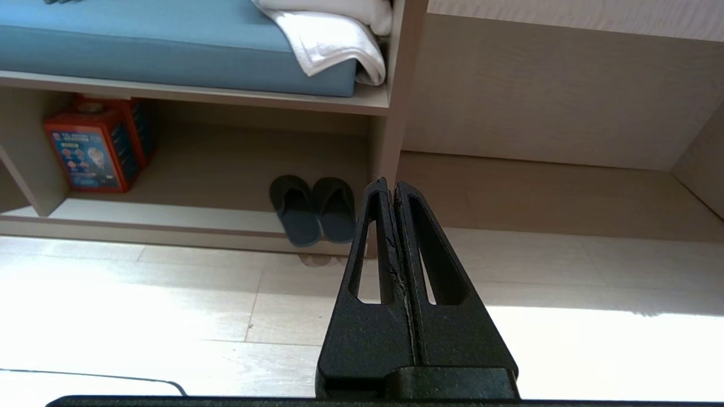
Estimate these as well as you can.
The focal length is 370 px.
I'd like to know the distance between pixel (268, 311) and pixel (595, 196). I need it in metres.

1.16

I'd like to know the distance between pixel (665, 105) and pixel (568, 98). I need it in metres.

0.36

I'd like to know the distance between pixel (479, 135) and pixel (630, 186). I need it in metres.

0.60

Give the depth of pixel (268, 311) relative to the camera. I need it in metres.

0.83

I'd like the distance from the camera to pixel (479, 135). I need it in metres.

1.35

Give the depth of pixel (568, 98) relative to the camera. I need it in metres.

1.26

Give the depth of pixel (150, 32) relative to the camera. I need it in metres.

0.65

